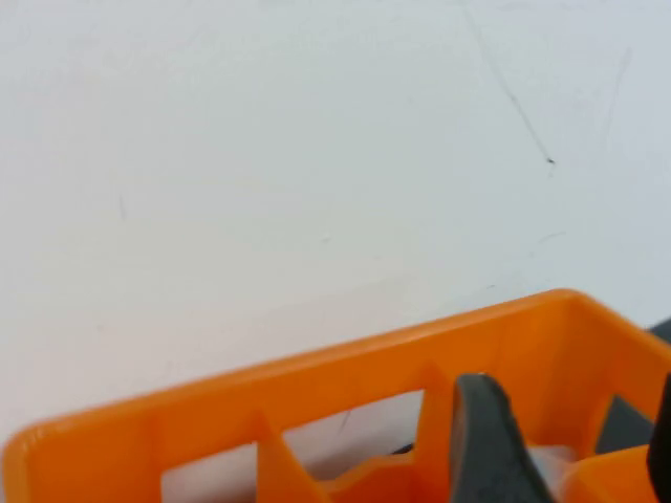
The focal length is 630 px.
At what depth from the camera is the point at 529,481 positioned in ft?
0.25

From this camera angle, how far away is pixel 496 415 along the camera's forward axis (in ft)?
0.30

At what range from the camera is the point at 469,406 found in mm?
96

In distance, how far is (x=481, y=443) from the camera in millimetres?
85
